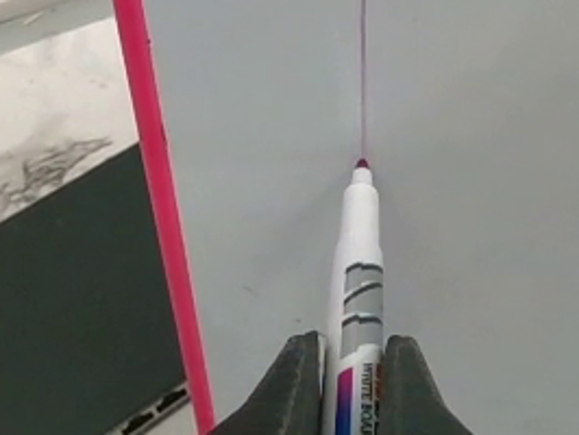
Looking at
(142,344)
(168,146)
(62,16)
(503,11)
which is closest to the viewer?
(503,11)

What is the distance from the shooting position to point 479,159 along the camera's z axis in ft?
0.62

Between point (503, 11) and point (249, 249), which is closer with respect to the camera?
point (503, 11)

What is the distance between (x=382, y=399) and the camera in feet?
0.39

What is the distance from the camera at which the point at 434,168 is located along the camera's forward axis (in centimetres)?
19.1

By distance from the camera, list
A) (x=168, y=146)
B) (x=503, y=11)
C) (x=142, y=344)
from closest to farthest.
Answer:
(x=503, y=11)
(x=168, y=146)
(x=142, y=344)

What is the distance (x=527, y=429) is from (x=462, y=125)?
0.366 feet

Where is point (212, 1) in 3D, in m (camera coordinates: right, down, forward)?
(-0.014, -0.042, 0.169)

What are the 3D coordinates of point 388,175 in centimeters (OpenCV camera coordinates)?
(2.2, -0.9, 19.2)

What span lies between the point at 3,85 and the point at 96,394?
7.05 inches

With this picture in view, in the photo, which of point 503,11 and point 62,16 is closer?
point 503,11

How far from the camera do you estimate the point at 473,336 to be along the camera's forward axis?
22.4cm

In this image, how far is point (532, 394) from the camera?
23.9 cm

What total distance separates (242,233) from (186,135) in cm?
2.8

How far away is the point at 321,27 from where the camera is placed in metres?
0.17

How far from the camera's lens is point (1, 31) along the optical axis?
44.7cm

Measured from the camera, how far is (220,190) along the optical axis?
19.5cm

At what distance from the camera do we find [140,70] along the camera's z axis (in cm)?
17.9

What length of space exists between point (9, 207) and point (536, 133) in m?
0.27

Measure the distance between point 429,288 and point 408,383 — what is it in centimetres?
9.8

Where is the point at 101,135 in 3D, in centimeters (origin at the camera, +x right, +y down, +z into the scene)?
(-8.5, -3.7, 40.5)

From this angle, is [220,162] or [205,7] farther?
[220,162]

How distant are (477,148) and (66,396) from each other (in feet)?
0.63
